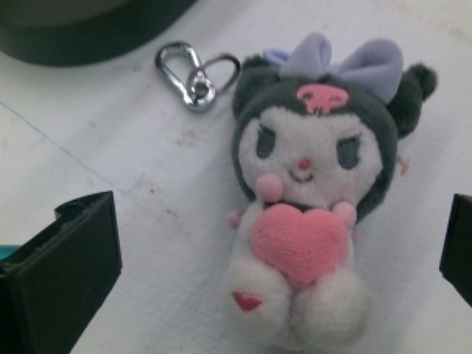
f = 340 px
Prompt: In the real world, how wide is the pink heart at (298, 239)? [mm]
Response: Maybe 27 mm.

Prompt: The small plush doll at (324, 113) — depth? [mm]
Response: About 118 mm from the camera.

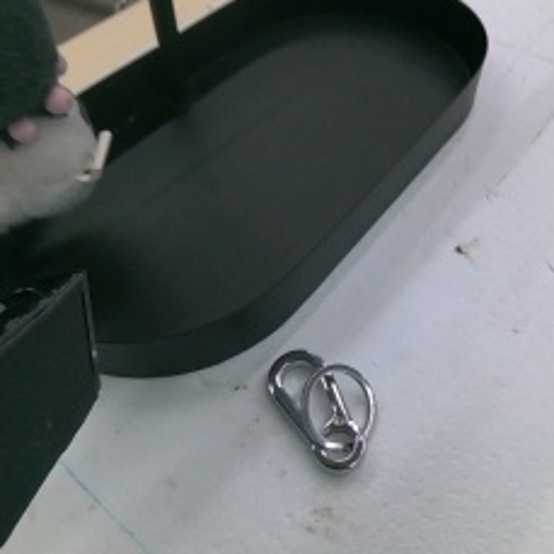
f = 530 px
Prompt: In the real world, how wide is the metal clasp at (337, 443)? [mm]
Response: Maybe 31 mm.

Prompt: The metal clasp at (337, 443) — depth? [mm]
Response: About 183 mm from the camera.

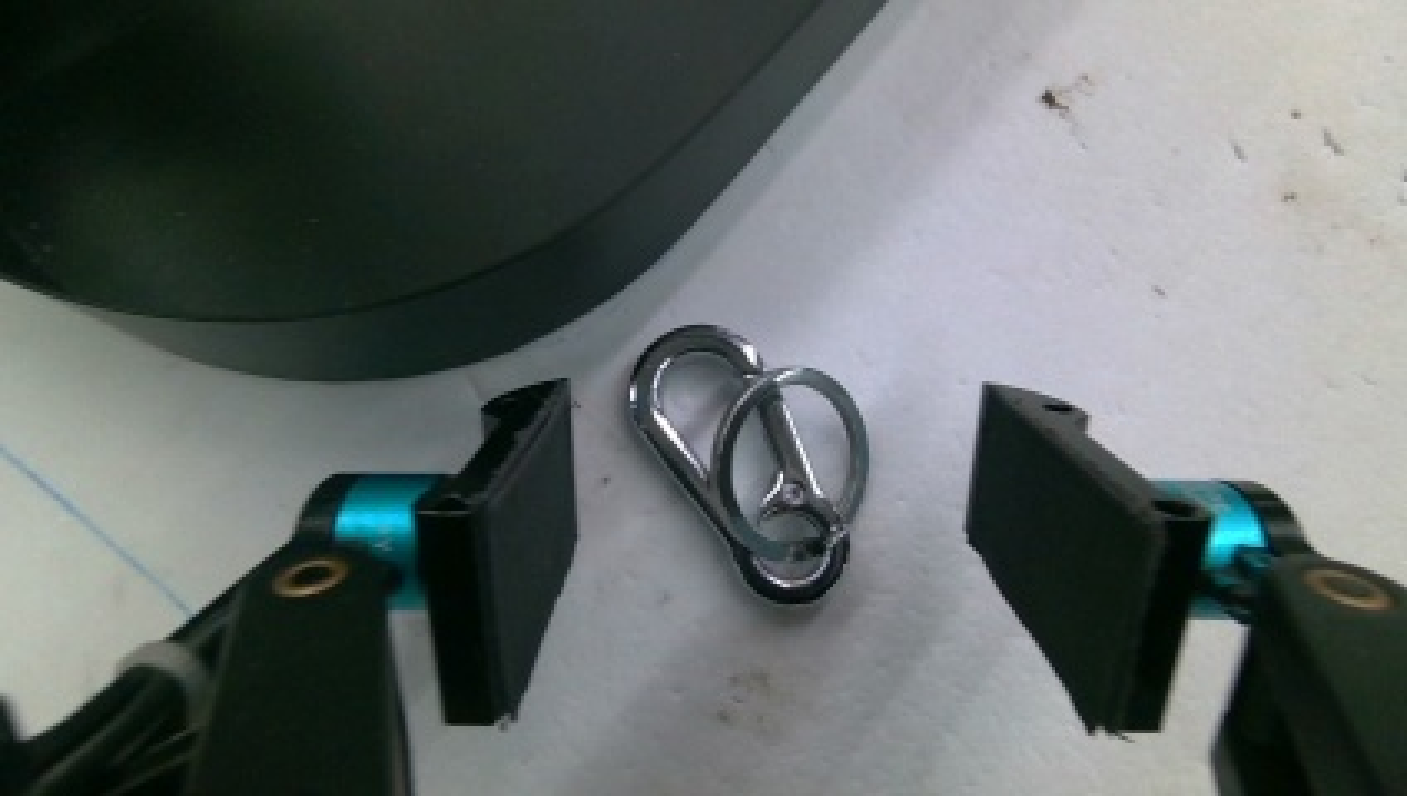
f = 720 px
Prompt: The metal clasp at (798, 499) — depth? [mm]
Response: About 115 mm from the camera.

